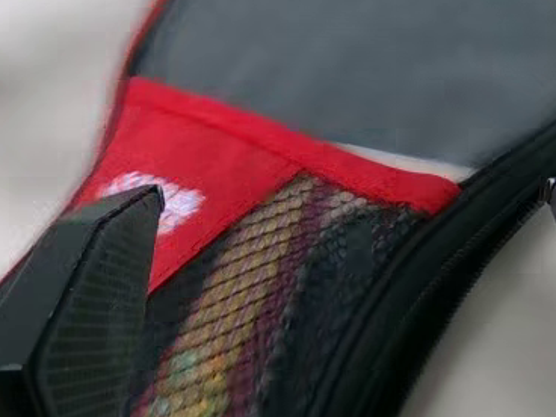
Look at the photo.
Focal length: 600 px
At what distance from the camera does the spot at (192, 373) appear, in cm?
16.0
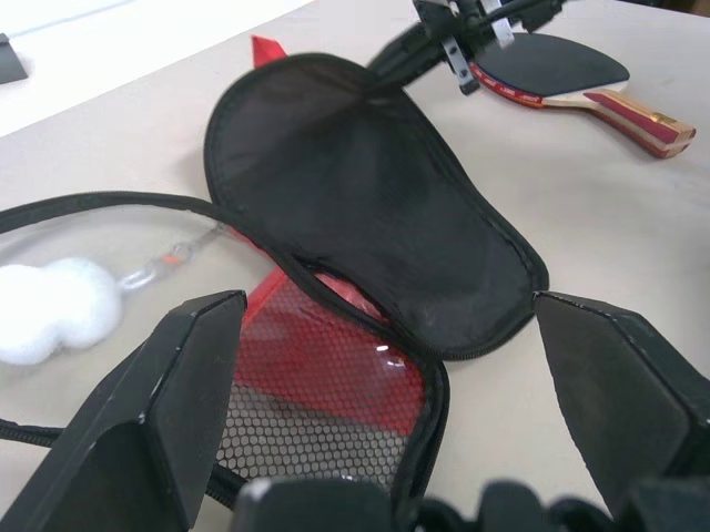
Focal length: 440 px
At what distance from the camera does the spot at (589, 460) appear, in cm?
8.0
